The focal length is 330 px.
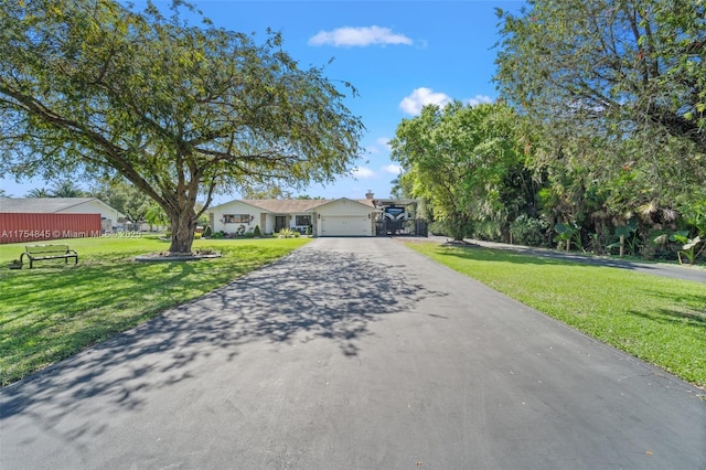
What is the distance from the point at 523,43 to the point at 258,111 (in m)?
7.94

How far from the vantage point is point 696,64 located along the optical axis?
4.55 metres

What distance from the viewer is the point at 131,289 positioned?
7.87 meters

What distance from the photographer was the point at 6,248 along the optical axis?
2000 centimetres

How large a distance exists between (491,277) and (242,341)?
7.58 metres

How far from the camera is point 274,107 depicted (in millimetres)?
11195

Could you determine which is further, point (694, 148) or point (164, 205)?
point (164, 205)

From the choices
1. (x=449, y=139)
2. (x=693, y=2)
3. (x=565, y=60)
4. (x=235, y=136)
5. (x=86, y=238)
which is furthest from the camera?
(x=86, y=238)

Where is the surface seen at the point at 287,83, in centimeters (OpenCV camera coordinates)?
(-225, -521, 1135)

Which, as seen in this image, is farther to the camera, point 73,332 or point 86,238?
point 86,238

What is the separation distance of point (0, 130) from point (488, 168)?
2044 cm

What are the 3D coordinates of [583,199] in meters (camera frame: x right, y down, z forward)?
(12.21, -1.90, 17.55)

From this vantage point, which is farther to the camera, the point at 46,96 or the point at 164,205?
the point at 164,205

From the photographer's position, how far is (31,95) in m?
9.95

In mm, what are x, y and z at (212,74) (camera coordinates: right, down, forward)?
(-4468, -5099, 10500)

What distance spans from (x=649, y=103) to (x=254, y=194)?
17.8 m

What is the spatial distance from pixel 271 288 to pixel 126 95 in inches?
275

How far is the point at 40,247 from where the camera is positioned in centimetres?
1191

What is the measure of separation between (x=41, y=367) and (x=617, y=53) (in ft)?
33.1

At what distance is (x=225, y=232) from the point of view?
123 ft

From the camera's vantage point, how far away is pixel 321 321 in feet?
18.2

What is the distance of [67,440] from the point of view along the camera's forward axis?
8.25ft

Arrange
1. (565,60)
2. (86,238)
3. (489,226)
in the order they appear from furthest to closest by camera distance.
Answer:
(86,238) > (489,226) > (565,60)
